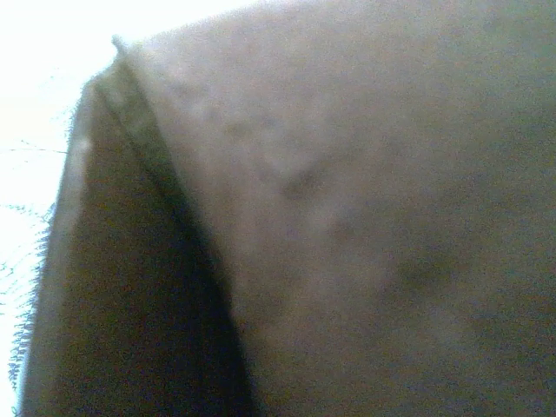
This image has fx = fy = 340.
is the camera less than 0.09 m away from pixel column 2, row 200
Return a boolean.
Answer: false
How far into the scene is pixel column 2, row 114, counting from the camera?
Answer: ~0.221 m
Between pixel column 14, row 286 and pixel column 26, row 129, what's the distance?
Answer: ~0.107 m
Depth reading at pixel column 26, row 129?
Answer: ~0.214 m
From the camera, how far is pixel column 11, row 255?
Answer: ~0.172 m
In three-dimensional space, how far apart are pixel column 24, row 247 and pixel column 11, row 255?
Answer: ~0.007 m
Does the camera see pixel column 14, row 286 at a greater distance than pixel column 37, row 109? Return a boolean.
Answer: false
